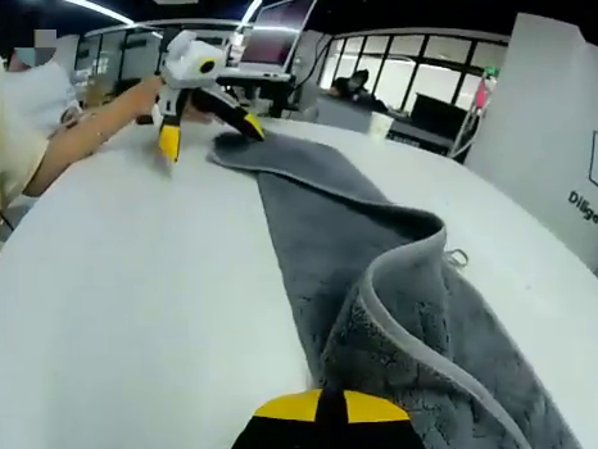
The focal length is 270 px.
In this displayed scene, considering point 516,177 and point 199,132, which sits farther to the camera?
point 516,177

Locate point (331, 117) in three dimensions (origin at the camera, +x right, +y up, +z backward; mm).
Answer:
(310, 1101, -2608)

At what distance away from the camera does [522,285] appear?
26.4 centimetres

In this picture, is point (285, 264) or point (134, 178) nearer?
point (285, 264)

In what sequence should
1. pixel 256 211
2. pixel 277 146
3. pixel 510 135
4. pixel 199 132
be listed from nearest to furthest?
pixel 256 211
pixel 277 146
pixel 199 132
pixel 510 135

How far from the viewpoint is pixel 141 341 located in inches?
4.94

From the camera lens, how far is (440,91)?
3362 millimetres

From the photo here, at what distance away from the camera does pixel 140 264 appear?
177mm

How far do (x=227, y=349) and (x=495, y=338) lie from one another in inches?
7.99

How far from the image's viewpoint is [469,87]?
288.8 centimetres

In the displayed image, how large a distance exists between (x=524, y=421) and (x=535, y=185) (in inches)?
104.79

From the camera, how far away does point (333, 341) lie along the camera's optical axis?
0.14 meters

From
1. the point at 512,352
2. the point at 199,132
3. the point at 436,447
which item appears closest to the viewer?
the point at 436,447

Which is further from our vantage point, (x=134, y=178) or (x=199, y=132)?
(x=199, y=132)

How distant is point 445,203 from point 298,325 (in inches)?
15.89

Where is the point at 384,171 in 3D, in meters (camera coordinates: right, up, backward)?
(0.165, 0.109, -0.512)

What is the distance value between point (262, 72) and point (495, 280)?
2.019 feet

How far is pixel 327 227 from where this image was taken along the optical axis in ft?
0.82

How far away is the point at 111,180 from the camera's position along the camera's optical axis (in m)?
0.28

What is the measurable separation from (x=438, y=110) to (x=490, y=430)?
12.787 feet

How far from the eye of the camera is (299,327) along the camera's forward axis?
15.8 cm

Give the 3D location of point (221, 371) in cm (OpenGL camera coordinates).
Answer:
(-4.2, -7.5, -12.3)

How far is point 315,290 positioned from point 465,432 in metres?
0.13
